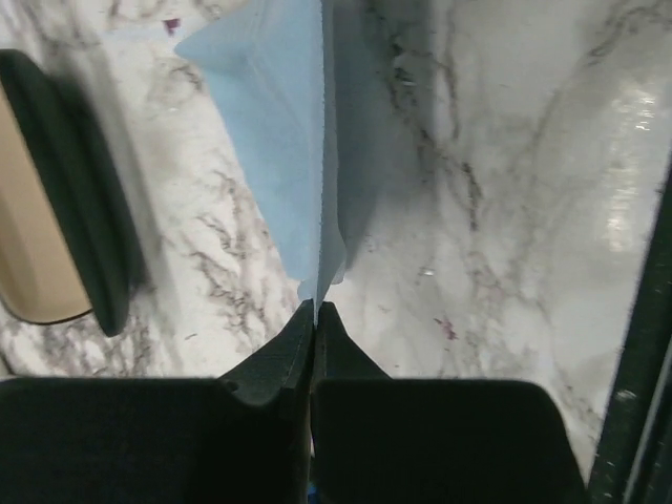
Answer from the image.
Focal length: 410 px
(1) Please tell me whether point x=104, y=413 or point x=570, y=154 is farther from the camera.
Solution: Point x=570, y=154
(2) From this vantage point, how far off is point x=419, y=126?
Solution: 6.8 inches
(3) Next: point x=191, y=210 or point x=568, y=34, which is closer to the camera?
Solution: Point x=568, y=34
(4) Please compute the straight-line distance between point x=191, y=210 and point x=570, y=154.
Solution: 7.6 inches
